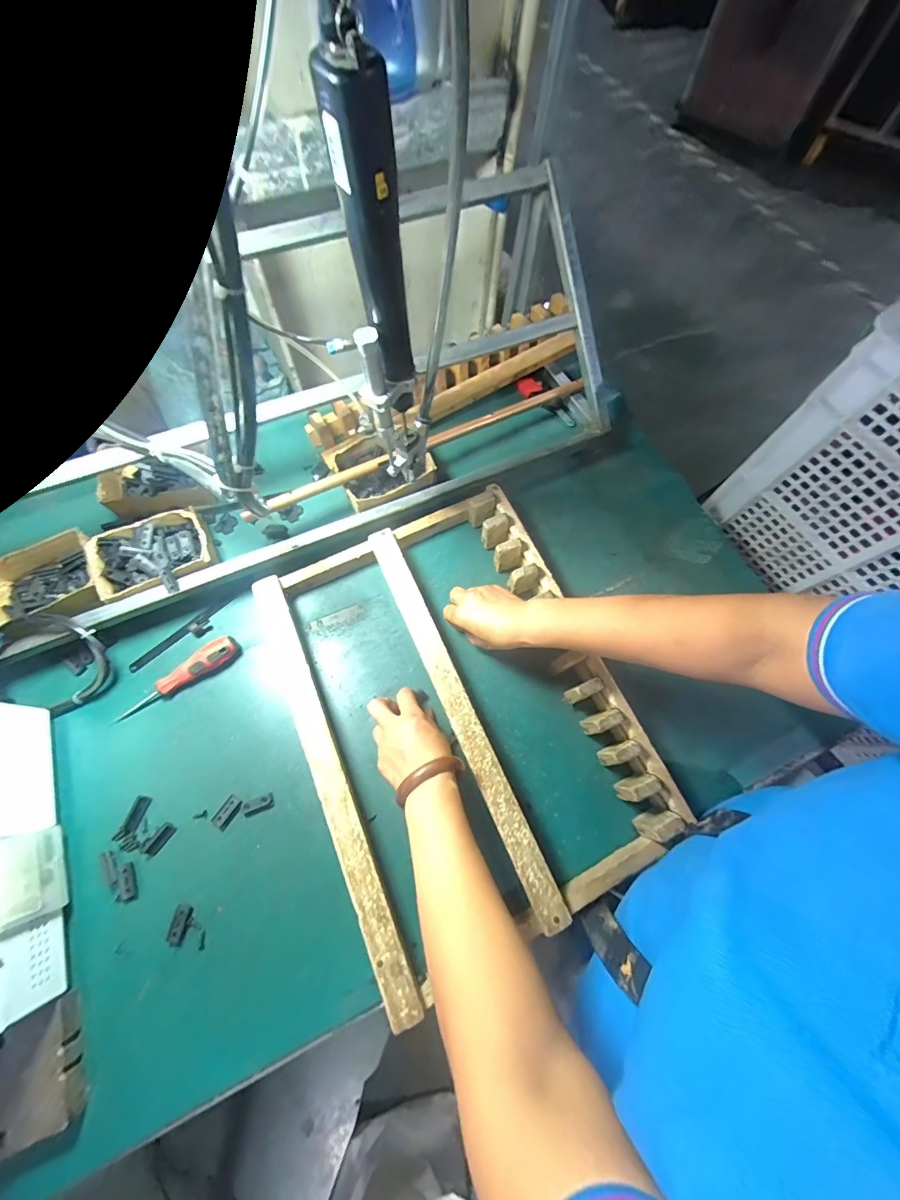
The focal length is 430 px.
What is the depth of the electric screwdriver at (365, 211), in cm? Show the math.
Edge pixels: (344, 47), (407, 384)
Physical size across the line of sight: about 25.1 cm
Size in pixels = sqrt((407 - 344)^2 + (384 - 47)^2) = 343 px
Distance = focal length * physical size / size in pixels = 430 * 25.1 / 343 = 31.5 cm
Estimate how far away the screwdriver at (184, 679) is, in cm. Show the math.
Edge pixels: (116, 720), (241, 654)
Physical size across the line of sight: about 17.9 cm
Size in pixels = sqrt((241 - 116)^2 + (720 - 654)^2) = 141 px
Distance = focal length * physical size / size in pixels = 430 * 17.9 / 141 = 54.6 cm
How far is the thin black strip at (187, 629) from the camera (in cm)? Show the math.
Edge pixels: (135, 673), (238, 596)
Physical size across the line of sight: about 17.1 cm
Size in pixels = sqrt((238 - 135)^2 + (673 - 596)^2) = 129 px
Distance = focal length * physical size / size in pixels = 430 * 17.1 / 129 = 57.0 cm
